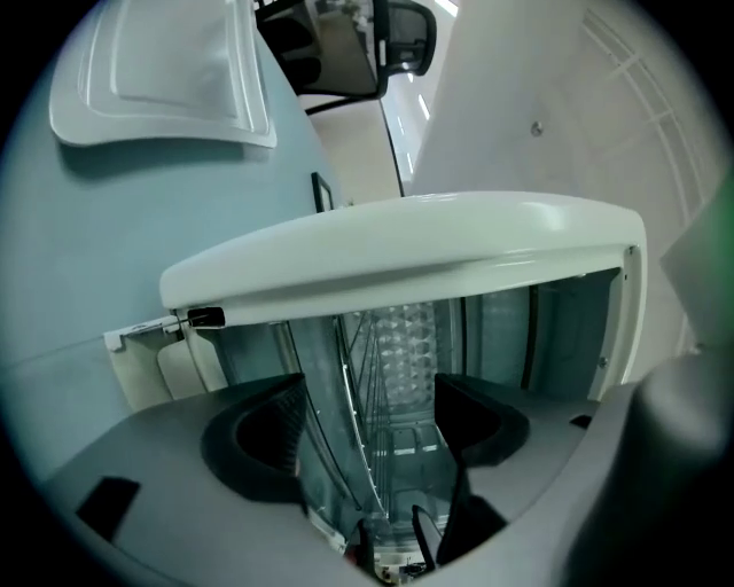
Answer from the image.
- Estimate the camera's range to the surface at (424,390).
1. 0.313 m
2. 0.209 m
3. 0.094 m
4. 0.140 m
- 1.
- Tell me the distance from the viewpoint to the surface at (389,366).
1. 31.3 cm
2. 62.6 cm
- 1.
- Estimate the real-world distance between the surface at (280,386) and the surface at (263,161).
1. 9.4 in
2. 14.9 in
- 1.
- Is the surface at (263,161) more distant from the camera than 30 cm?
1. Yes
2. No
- 2.
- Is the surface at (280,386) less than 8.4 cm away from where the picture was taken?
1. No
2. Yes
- 2.
